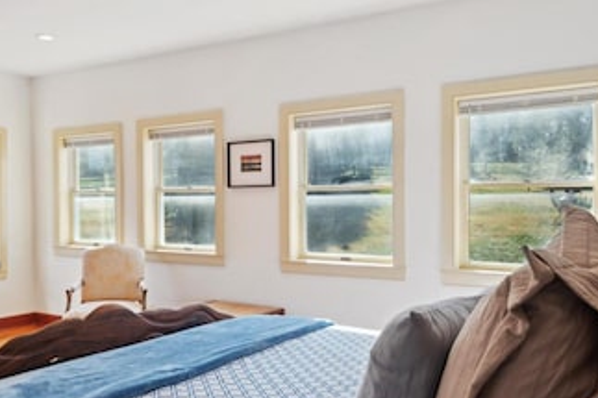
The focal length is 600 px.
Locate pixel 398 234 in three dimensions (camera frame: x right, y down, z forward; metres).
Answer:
(0.65, 0.24, 4.16)

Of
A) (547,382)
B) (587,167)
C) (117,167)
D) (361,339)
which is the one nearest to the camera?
(547,382)

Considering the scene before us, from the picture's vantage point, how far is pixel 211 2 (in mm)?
3909

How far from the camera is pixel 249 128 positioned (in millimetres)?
4736

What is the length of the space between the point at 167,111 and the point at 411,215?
2296 millimetres

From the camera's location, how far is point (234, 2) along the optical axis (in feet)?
12.9

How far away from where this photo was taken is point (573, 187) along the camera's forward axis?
379 centimetres

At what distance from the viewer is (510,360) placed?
3.40 ft

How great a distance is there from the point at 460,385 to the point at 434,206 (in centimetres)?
300

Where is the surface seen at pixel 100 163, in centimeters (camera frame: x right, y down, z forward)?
(-192, -34, 563)

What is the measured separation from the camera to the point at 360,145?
174 inches

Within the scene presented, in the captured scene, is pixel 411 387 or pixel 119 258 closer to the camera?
pixel 411 387

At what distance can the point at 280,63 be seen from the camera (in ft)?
15.2

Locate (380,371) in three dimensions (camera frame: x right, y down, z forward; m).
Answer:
(0.16, 0.35, 1.25)

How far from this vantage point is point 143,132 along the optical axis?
207 inches

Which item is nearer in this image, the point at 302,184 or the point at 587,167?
the point at 587,167

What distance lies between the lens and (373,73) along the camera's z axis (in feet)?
14.0

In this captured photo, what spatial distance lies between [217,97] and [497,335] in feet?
13.4

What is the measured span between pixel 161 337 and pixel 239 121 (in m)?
2.64

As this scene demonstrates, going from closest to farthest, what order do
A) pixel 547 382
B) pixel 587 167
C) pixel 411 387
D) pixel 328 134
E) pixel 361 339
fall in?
pixel 547 382
pixel 411 387
pixel 361 339
pixel 587 167
pixel 328 134

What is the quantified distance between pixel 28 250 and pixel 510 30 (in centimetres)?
474

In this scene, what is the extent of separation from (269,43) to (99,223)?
243 centimetres

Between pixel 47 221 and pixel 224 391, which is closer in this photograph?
pixel 224 391
